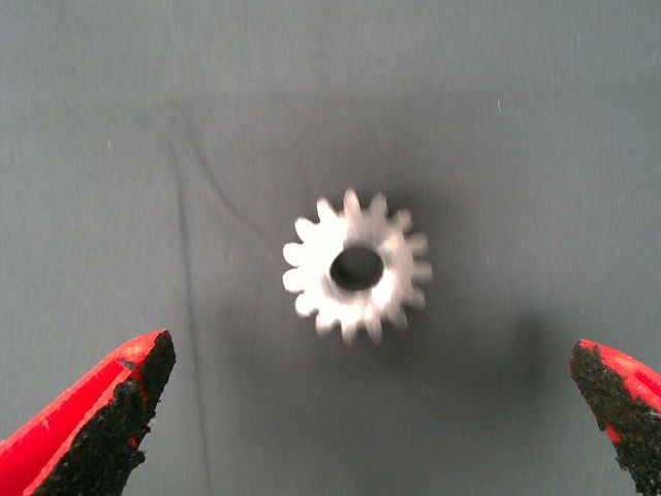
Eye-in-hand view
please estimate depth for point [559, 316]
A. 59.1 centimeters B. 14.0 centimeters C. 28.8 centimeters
B
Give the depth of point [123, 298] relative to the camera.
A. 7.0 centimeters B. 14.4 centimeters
B
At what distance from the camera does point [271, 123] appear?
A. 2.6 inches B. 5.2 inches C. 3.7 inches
B
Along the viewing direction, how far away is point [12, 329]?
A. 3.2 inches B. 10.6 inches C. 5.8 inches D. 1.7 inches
C
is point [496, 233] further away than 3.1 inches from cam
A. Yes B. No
A
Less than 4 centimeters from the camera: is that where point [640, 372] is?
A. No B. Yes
A
